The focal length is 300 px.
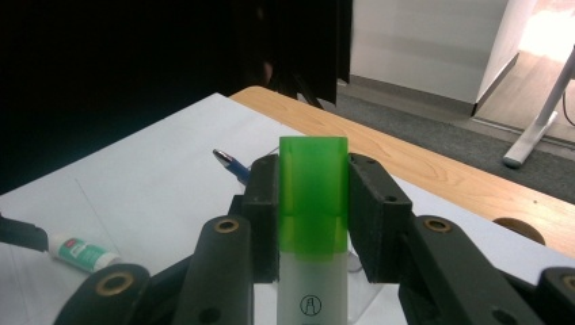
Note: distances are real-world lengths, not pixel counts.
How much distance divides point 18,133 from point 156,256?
37.46 inches

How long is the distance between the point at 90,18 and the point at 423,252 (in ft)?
3.959

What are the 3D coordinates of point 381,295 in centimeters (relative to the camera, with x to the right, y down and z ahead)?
(8.5, 12.0, 26.3)

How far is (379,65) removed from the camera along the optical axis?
5.775 feet

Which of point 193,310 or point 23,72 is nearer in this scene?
point 193,310

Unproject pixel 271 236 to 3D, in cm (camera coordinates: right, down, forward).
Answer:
(-0.4, 1.9, 7.7)

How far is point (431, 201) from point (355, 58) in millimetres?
1683

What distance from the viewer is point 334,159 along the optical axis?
0.310 ft

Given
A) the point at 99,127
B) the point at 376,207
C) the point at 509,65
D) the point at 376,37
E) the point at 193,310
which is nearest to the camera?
the point at 193,310

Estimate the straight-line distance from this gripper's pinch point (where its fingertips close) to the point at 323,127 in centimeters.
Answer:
41.4

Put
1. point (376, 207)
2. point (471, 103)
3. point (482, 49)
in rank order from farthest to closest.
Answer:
point (471, 103) > point (482, 49) > point (376, 207)

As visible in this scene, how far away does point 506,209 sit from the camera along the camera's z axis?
0.342 metres

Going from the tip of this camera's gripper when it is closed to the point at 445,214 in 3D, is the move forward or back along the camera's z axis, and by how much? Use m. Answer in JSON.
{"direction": "forward", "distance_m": 0.210}

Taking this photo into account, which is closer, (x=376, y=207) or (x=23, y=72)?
(x=376, y=207)

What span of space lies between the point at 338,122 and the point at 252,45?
1100 mm

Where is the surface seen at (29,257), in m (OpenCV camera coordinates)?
(-0.302, 0.113, 0.343)

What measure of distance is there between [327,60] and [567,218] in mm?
1207

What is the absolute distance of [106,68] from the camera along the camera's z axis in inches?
40.59

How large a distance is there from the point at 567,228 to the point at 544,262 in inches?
3.23

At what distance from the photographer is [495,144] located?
137.1cm

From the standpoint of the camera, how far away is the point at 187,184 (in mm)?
411

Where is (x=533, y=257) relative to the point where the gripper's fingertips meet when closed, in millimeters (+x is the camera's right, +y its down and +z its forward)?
(222, 83, 161)

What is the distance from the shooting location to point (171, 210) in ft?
1.235

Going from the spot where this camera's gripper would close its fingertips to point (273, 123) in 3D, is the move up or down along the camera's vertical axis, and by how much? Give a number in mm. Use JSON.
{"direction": "up", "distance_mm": 72}

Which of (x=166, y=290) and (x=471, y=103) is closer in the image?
(x=166, y=290)

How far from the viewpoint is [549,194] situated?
1.120 meters

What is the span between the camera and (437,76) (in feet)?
5.079
